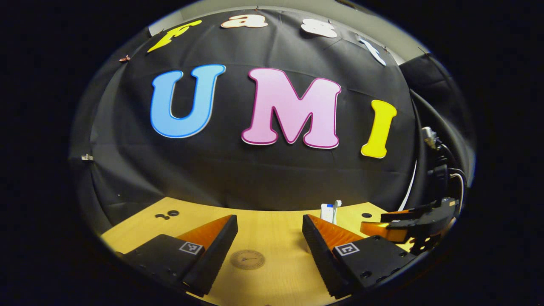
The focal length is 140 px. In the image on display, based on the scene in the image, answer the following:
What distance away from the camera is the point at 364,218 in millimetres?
428

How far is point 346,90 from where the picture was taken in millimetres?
455

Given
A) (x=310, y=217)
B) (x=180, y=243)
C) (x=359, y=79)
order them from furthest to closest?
1. (x=359, y=79)
2. (x=310, y=217)
3. (x=180, y=243)

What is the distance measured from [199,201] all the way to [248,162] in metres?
0.307

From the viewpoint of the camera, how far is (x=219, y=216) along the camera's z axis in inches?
17.76

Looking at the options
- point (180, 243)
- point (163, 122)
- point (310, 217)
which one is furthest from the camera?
point (163, 122)

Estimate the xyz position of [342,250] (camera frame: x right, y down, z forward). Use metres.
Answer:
(0.048, 0.073, 0.062)

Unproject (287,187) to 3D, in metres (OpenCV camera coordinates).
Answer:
(0.061, 0.139, 0.508)

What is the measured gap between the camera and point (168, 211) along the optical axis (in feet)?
1.264

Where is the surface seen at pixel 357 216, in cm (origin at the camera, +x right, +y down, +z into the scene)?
(37.5, 30.0, 45.6)

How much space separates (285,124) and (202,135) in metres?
0.288

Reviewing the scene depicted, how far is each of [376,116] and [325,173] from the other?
0.398m

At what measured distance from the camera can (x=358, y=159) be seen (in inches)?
20.09

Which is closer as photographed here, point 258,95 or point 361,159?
point 258,95

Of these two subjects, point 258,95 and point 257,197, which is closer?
point 258,95

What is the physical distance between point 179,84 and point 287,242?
0.723 metres

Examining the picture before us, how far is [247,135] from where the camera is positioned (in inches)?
17.24

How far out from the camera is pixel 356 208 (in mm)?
527

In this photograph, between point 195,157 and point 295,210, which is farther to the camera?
point 295,210

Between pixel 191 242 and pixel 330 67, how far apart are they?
27.32 inches

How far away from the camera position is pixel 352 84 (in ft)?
1.463

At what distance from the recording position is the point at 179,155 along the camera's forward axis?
0.423 m

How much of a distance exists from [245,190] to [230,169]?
0.109 metres
